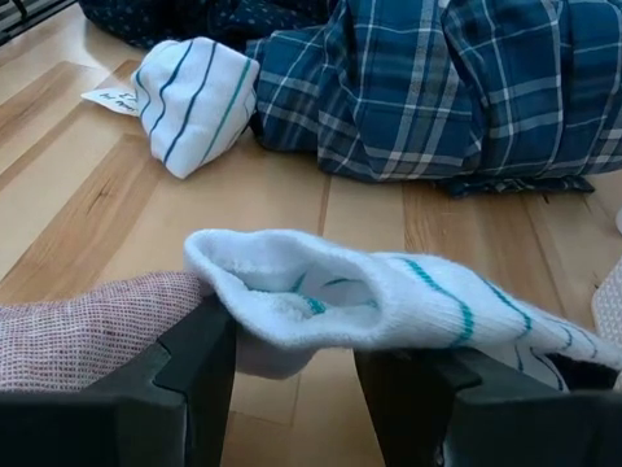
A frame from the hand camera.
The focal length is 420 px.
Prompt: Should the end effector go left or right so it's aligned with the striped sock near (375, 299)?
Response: right

